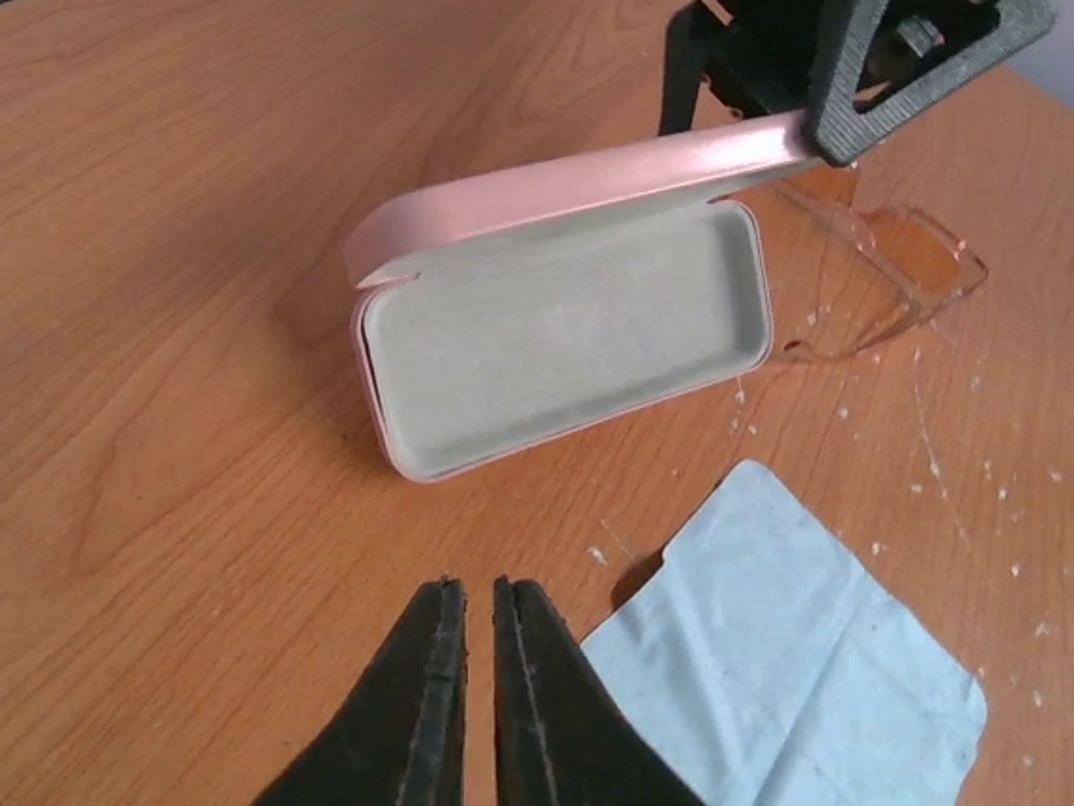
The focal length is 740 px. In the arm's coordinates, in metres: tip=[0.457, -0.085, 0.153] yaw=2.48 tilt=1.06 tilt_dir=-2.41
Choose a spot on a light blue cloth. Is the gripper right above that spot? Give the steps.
Light blue cloth: at (764, 664)
Where the gripper would land: (326, 752)
Gap right in the image ≈ 0.157 m
Gap up in the image ≈ 0.035 m
Image right, in the arm's axes = (cos(yaw), sin(yaw)) = (cos(2.48), sin(2.48)) = (-0.789, 0.614)
Image up, in the arm's axes = (-sin(yaw), cos(yaw)) = (-0.614, -0.789)
Move = gap right * image right + gap up * image up = 0.157 * (-0.789, 0.614) + 0.035 * (-0.614, -0.789) = (-0.145, 0.069) m
Target = tip + move = (0.457, -0.085) + (-0.145, 0.069) = (0.312, -0.016) m
Length of the move = sqrt((-0.145)^2 + 0.069^2) = 0.161 m
Lined up (within 0.02 m)? 0.161 >= 0.02, so no
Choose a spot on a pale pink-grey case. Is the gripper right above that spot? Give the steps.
Pale pink-grey case: at (547, 300)
Where the gripper would land: (326, 752)
Gap right in the image ≈ 0.054 m
Gap up in the image ≈ 0.137 m
Image right, in the arm's axes = (cos(yaw), sin(yaw)) = (cos(2.48), sin(2.48)) = (-0.789, 0.614)
Image up, in the arm's axes = (-sin(yaw), cos(yaw)) = (-0.614, -0.789)
Move = gap right * image right + gap up * image up = 0.054 * (-0.789, 0.614) + 0.137 * (-0.614, -0.789) = (-0.127, -0.075) m
Target = tip + move = (0.457, -0.085) + (-0.127, -0.075) = (0.330, -0.160) m
Length of the move = sqrt((-0.127)^2 + (-0.075)^2) = 0.147 m
Lined up (within 0.02 m)? 0.147 >= 0.02, so no
